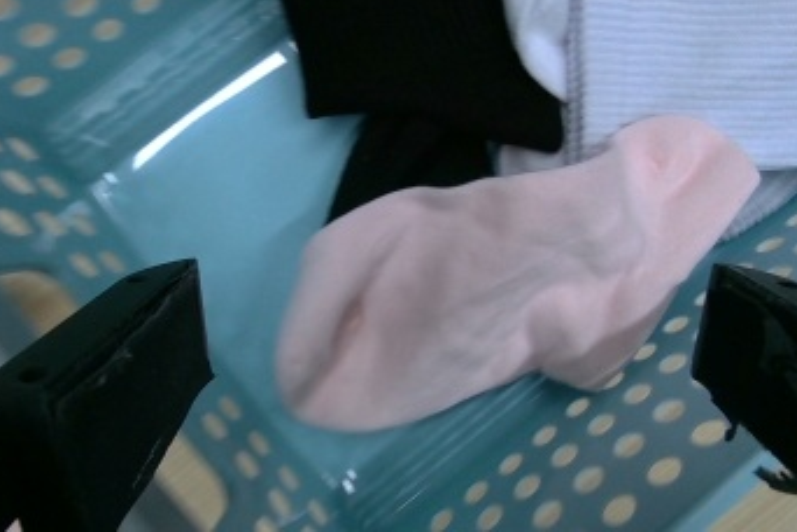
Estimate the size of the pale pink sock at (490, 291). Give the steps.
Real span ≈ 15.4 cm
Endpoints: (278, 355), (727, 222)
Span in pixels = √((727 − 278)² + (355 − 222)²) = 468 px
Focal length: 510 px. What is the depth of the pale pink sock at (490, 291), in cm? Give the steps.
Distance = focal length × real span ÷ span in pixels = 510 × 15.4 ÷ 468 = 16.8 cm
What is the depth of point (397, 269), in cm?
16.8
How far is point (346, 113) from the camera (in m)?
0.17
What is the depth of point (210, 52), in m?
0.18
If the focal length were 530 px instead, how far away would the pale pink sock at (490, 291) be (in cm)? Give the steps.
Distance = focal length × real span ÷ span in pixels = 530 × 15.4 ÷ 468 = 17.4 cm
